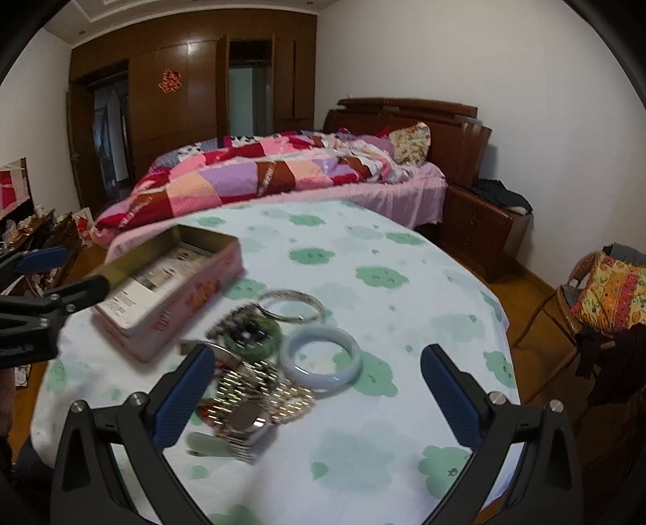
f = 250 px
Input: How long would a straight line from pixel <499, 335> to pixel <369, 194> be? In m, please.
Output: 1.075 m
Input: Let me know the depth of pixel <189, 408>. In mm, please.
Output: 74 mm
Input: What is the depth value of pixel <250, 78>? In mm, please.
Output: 2987 mm
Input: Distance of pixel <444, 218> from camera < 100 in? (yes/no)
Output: yes
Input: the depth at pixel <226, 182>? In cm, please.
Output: 93.6 cm
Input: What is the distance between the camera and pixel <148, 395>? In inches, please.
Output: 2.4 in
